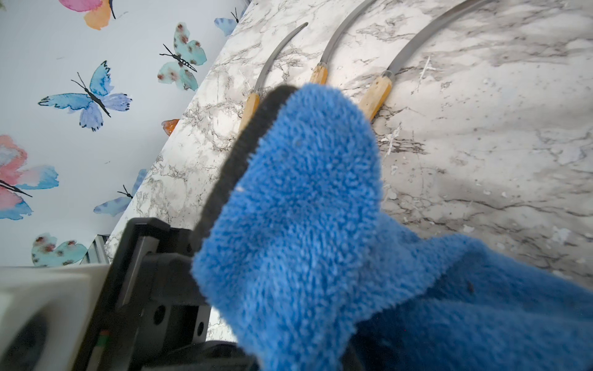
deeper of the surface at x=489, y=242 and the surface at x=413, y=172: The surface at x=413, y=172.
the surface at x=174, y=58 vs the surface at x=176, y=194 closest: The surface at x=176, y=194.
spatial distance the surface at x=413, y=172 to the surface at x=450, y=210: 4cm.
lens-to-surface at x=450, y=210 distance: 17cm.
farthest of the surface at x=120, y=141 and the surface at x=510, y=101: The surface at x=120, y=141.
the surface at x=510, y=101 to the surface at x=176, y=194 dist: 48cm.
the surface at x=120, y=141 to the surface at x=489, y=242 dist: 68cm.
